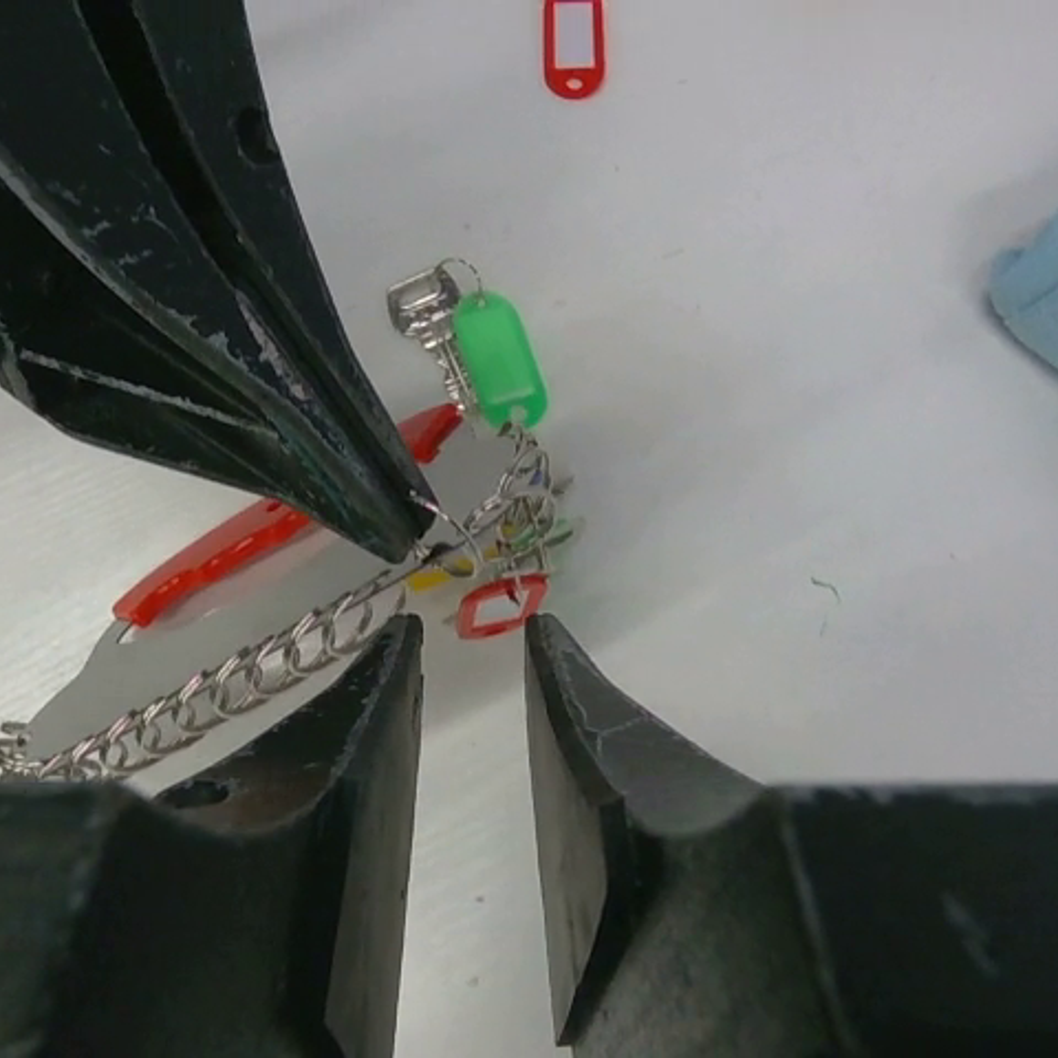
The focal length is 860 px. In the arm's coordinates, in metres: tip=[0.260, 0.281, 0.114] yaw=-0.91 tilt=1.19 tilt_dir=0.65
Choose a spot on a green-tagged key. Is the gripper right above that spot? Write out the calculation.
Green-tagged key: pixel (497, 353)
Spot straight below the gripper: (471, 696)
Offset right in the picture ≈ 0.007 m
Offset up in the picture ≈ 0.107 m
Picture right, in the arm's axes = (cos(yaw), sin(yaw)) = (cos(-0.91), sin(-0.91)) = (0.614, -0.790)
Picture up, in the arm's axes = (-sin(yaw), cos(yaw)) = (0.790, 0.614)
Move = offset right * picture right + offset up * picture up = 0.007 * (0.614, -0.790) + 0.107 * (0.790, 0.614) = (0.089, 0.060) m
Goal = tip + move = (0.260, 0.281) + (0.089, 0.060) = (0.349, 0.341) m
Distance to move = sqrt(0.089^2 + 0.060^2) = 0.107 m
Lined up (within 0.02 m)? 0.107 >= 0.02, so no
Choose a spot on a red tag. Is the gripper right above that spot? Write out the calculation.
Red tag: pixel (576, 42)
Spot straight below the gripper: (471, 696)
Offset right in the picture ≈ 0.038 m
Offset up in the picture ≈ 0.235 m
Picture right, in the arm's axes = (cos(yaw), sin(yaw)) = (cos(-0.91), sin(-0.91)) = (0.614, -0.790)
Picture up, in the arm's axes = (-sin(yaw), cos(yaw)) = (0.790, 0.614)
Move = offset right * picture right + offset up * picture up = 0.038 * (0.614, -0.790) + 0.235 * (0.790, 0.614) = (0.209, 0.114) m
Goal = tip + move = (0.260, 0.281) + (0.209, 0.114) = (0.469, 0.395) m
Distance to move = sqrt(0.209^2 + 0.114^2) = 0.238 m
Lined up (within 0.02 m)? 0.238 >= 0.02, so no
